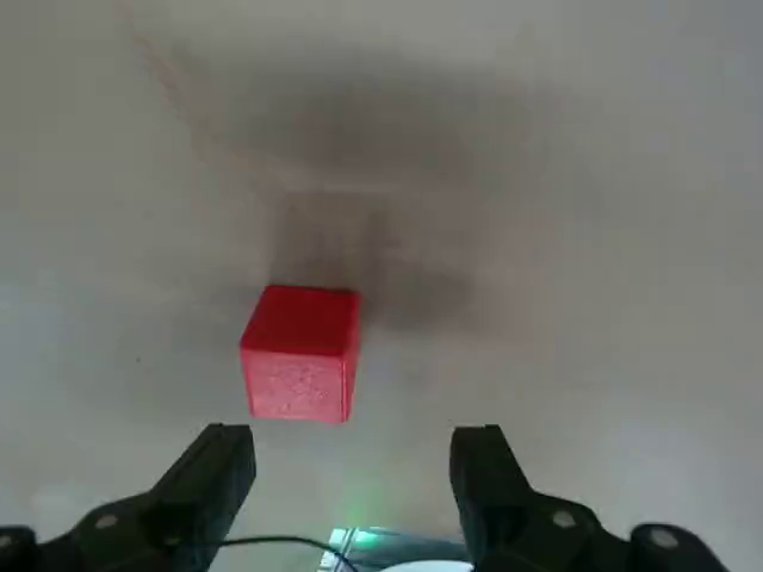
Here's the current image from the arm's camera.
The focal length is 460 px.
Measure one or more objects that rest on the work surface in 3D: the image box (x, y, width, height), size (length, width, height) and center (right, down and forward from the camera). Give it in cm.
- red cube: [240, 286, 120, 137]; [5.0, 4.3, 5.1]; [-3.6, 3.1, 23.1] cm

